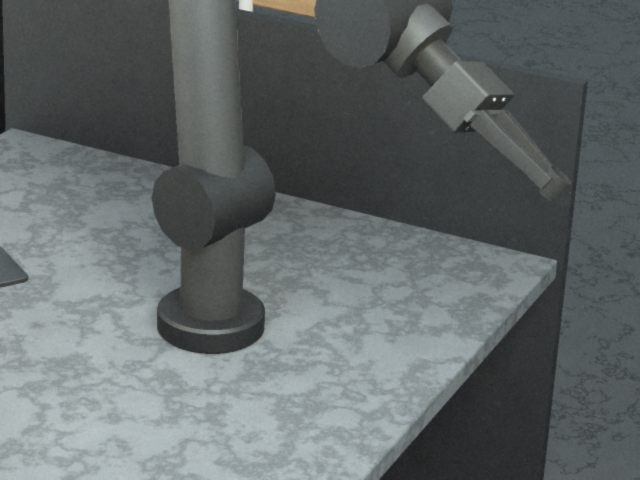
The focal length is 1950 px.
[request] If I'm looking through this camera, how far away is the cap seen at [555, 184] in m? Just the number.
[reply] 2.13
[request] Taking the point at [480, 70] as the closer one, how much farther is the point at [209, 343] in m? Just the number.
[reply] 0.34
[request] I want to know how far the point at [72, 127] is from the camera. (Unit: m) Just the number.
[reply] 3.12
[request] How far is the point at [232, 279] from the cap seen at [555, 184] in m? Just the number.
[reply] 0.55
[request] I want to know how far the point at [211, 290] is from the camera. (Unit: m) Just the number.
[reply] 2.51
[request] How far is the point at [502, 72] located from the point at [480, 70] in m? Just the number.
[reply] 0.58
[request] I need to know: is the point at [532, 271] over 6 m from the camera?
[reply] no
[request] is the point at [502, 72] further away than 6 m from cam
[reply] no
